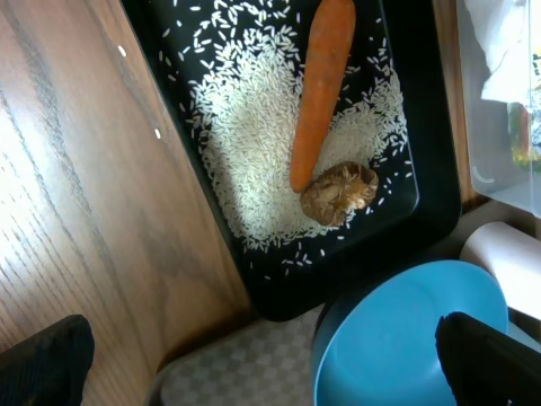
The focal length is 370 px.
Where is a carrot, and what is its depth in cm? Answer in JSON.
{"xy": [335, 17], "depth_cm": 23.4}
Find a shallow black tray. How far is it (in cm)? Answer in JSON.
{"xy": [390, 232], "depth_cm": 32.7}
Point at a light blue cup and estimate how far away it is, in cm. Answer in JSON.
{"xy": [374, 365], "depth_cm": 37.5}
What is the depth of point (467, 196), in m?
0.351
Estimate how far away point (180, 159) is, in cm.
25.8
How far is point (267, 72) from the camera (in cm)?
25.5
